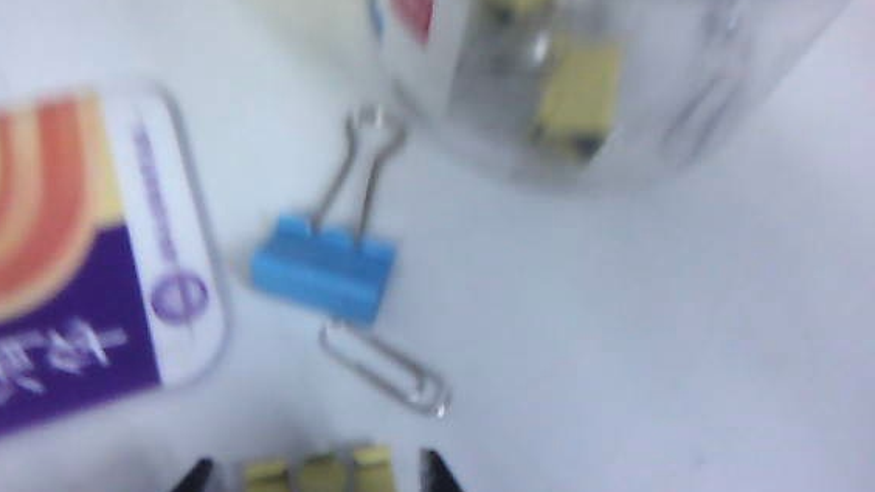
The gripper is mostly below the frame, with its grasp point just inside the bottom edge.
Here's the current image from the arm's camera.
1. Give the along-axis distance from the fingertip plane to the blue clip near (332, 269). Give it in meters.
I'd say 0.05 m.
